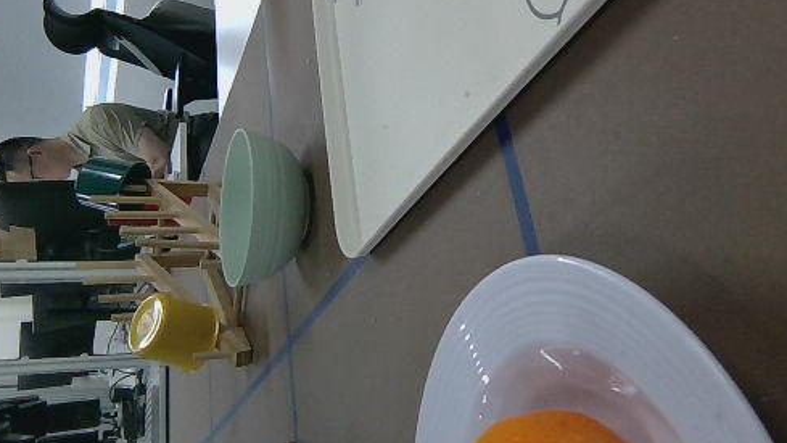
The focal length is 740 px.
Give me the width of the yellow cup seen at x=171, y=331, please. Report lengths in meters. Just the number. 0.066
